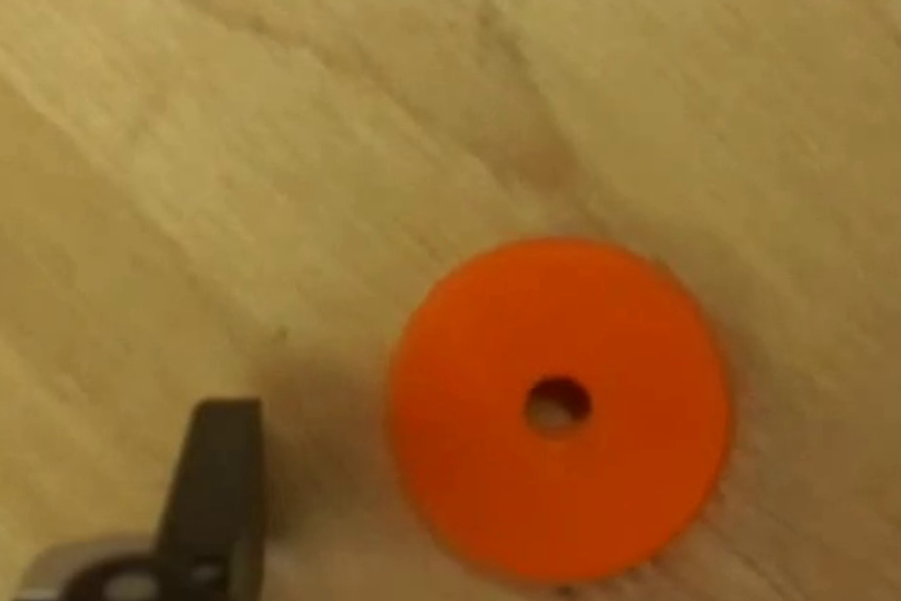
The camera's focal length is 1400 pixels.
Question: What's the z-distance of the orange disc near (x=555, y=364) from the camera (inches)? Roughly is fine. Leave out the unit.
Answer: 6

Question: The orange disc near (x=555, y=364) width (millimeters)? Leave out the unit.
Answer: 36

